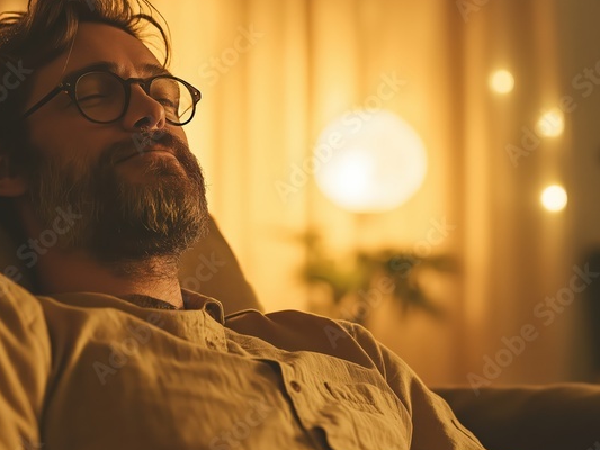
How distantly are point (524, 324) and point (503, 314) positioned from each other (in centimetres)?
8

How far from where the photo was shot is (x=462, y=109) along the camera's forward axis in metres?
3.37

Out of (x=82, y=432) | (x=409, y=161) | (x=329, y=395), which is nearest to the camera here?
(x=82, y=432)

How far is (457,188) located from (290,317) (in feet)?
7.38

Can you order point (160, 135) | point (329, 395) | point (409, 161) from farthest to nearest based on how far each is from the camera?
point (409, 161), point (160, 135), point (329, 395)

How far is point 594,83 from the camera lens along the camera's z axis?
357cm

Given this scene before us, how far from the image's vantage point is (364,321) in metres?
2.98

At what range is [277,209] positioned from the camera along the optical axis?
3.25m

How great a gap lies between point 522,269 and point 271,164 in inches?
39.8

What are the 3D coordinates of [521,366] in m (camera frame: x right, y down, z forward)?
(0.81, 0.52, 3.26)

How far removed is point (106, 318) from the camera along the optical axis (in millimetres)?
964

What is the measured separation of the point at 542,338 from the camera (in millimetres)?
3259

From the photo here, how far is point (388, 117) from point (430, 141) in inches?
14.1

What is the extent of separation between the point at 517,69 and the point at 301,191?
3.07 ft

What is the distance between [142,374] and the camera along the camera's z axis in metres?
0.88

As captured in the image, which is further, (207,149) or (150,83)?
(207,149)

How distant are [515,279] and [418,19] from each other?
104cm

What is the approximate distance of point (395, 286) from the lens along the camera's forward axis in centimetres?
307

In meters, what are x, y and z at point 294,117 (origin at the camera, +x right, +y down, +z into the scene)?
(-0.02, -0.40, 3.28)

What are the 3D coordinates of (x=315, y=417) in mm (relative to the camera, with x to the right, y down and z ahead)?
(17, 207, 942)

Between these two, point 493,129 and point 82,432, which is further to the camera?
point 493,129

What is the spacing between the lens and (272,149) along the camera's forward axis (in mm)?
3260

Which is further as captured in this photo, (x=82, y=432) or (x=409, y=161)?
(x=409, y=161)
